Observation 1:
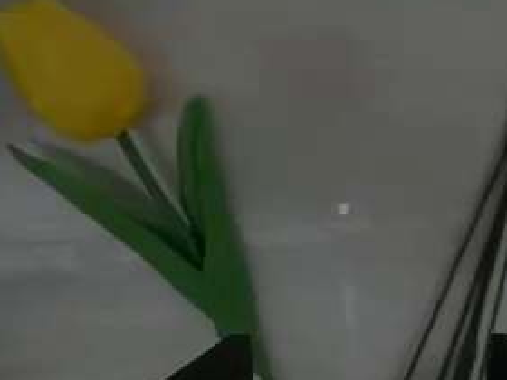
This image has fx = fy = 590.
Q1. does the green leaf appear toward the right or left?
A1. Left

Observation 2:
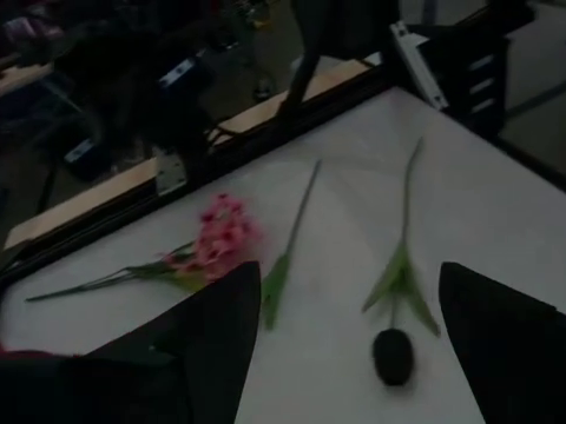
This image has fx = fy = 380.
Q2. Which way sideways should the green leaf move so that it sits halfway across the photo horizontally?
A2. Left

